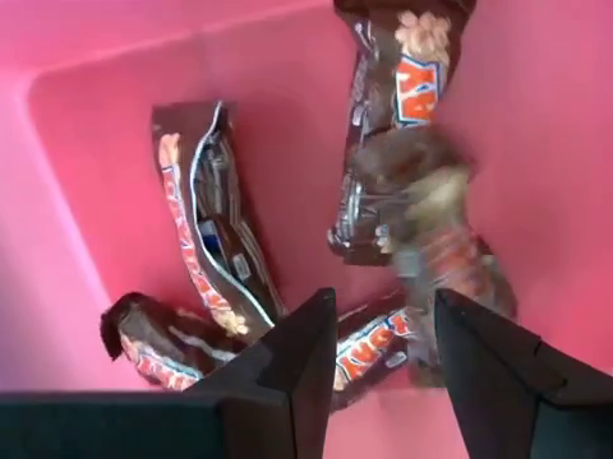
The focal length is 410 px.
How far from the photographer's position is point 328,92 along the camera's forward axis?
151 mm

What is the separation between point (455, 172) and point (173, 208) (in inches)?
3.96

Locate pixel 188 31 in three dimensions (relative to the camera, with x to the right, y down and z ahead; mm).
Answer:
(-42, -71, 152)

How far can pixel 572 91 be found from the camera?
13.4cm

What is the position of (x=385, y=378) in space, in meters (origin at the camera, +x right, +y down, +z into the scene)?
(0.034, 0.064, 0.174)

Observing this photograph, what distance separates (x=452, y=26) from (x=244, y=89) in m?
0.077

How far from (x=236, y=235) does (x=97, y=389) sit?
0.356 feet

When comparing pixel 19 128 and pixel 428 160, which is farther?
pixel 19 128

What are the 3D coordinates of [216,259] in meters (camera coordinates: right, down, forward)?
(-0.032, 0.011, 0.153)

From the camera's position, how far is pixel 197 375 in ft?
0.571

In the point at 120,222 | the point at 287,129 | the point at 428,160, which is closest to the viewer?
the point at 428,160

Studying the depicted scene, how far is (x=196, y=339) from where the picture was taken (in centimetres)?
17.8

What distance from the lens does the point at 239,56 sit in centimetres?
15.4

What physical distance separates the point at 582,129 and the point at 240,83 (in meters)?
0.125

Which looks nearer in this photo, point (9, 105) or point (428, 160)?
point (428, 160)

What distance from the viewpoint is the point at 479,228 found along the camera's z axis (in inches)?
6.16

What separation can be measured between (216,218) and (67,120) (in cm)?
8.0

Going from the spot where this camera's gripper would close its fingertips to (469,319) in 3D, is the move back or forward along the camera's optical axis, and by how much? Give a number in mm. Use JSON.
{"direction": "back", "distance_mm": 26}

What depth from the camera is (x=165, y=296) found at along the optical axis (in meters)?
0.198

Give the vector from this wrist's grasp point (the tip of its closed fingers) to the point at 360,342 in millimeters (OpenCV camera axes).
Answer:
(0, 24, 54)

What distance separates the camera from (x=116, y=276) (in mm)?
201

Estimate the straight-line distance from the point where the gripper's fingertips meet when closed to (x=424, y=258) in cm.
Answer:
3.5

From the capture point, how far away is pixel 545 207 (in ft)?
0.488

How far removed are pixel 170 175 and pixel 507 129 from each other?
12.1cm

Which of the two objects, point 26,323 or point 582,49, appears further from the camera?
point 26,323

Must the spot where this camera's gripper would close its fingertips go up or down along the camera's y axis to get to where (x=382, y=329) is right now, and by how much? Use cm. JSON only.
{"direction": "down", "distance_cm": 1.9}

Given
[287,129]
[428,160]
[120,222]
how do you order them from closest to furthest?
[428,160] → [287,129] → [120,222]
